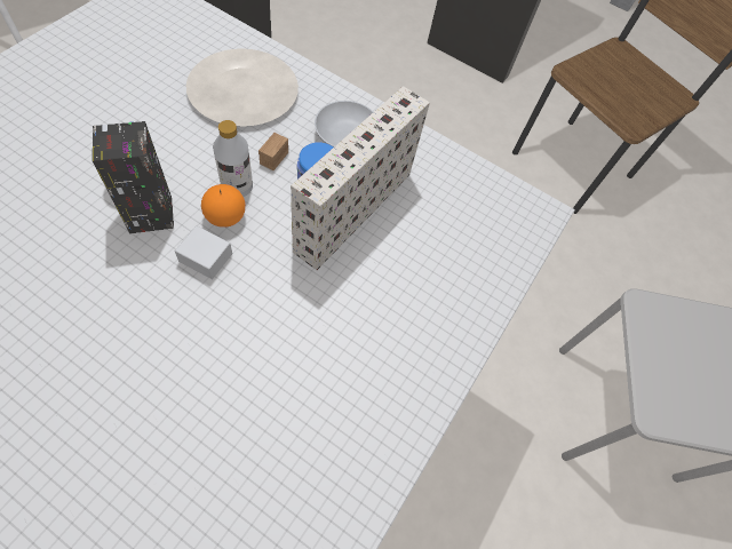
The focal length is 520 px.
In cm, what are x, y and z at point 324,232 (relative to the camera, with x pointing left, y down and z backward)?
(6.8, -6.8, -86.0)

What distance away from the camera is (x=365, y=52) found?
8.577 ft

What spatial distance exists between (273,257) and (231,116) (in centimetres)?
34.9

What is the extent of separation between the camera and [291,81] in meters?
1.15

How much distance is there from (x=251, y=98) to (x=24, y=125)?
0.44 meters

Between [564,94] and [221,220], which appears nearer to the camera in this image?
[221,220]

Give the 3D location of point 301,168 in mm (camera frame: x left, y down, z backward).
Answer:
(117, -192, -952)

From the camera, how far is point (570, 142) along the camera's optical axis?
246.5 cm

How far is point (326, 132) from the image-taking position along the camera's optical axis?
1103 mm

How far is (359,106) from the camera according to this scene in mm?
1118

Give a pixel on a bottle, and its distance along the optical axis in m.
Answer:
(232, 158), 0.910 m

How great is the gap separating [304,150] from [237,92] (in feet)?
0.96

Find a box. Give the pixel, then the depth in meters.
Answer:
(133, 175), 0.817 meters

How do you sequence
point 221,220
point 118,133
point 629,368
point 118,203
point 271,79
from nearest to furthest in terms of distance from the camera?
1. point 118,133
2. point 118,203
3. point 221,220
4. point 271,79
5. point 629,368

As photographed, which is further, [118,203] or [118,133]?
[118,203]

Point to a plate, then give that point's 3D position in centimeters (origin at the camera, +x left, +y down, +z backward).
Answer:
(241, 87), at (27.0, -40.7, -114.2)

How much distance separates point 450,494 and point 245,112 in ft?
4.20

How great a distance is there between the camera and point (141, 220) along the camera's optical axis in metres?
0.92

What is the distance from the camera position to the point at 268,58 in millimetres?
1181

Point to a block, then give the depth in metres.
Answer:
(273, 151), 1.018 metres

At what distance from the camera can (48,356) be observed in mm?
822
